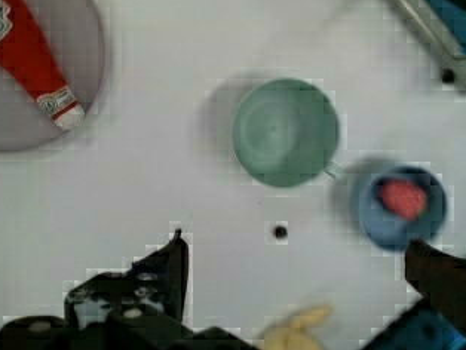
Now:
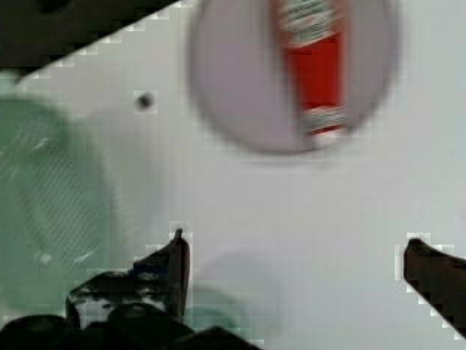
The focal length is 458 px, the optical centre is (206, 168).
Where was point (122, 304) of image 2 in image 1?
on the gripper
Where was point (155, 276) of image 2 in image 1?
on the gripper
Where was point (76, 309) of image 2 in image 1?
on the gripper
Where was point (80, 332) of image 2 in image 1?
on the gripper
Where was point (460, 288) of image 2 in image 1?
on the gripper
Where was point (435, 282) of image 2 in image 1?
on the gripper
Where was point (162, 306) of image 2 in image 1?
on the gripper
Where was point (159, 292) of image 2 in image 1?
on the gripper
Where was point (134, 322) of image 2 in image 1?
on the gripper
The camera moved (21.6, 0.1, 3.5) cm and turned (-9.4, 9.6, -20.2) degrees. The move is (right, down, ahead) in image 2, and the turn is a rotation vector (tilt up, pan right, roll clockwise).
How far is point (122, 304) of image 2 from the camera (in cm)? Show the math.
In image 1: it moves with the camera, so can't triangulate
Depth ≈ 10.7 cm
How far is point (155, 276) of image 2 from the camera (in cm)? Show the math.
In image 1: it moves with the camera, so can't triangulate
Depth ≈ 12.3 cm
